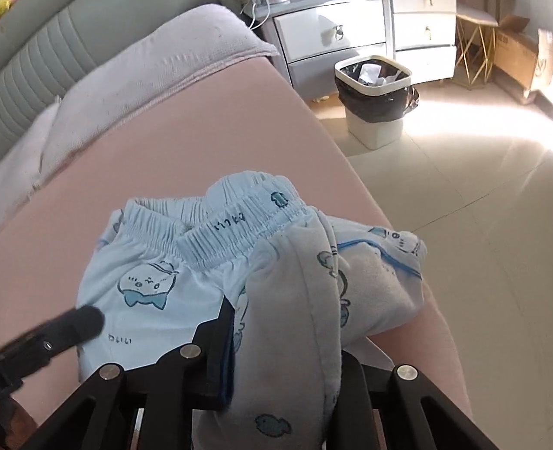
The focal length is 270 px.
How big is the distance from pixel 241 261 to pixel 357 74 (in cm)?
85.4

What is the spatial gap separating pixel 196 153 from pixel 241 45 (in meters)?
0.30

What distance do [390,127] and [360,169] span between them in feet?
0.58

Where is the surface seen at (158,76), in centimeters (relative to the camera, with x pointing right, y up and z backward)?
(-25.6, 33.2, -48.5)

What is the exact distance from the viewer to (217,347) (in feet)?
0.25

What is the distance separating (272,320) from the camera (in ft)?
0.25

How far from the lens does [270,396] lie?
0.06m

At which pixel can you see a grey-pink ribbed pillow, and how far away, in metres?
(157, 64), 0.505 metres

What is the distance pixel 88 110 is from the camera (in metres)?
0.53

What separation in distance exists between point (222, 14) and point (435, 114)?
0.87 m

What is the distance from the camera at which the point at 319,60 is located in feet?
2.47

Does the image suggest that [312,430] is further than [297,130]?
No

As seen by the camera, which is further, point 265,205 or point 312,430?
point 265,205

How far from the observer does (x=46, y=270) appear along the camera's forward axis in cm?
34.7

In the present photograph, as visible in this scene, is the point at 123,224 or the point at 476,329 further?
the point at 476,329

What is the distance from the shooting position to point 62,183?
19.02 inches

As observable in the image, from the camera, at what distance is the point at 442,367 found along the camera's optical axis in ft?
0.51

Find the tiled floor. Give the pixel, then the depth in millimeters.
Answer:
(477, 207), 669 millimeters

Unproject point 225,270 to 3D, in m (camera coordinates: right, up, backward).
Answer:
(-0.022, -0.020, -0.113)
